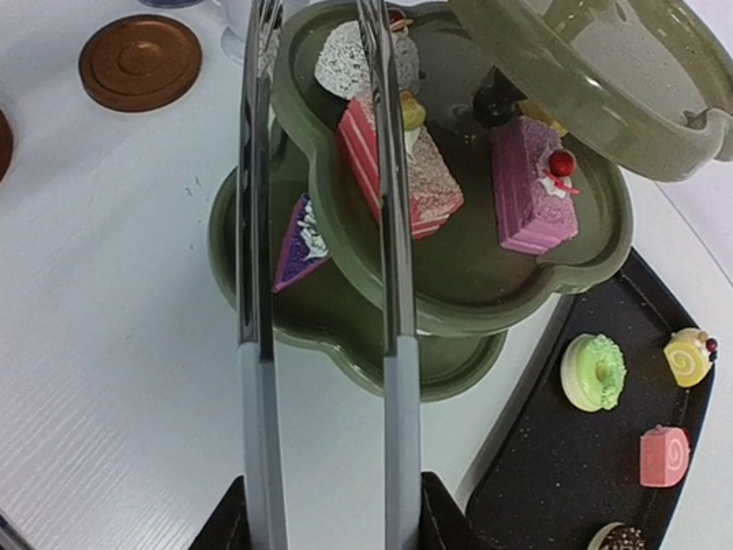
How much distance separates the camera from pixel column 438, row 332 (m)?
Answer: 0.207 meters
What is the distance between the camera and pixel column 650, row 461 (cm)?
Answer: 38.8 centimeters
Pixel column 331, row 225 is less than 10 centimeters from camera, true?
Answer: no
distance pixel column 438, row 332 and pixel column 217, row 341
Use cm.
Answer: 16.9 centimeters
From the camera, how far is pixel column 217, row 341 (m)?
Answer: 0.309 meters
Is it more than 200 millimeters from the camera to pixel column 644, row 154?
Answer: no
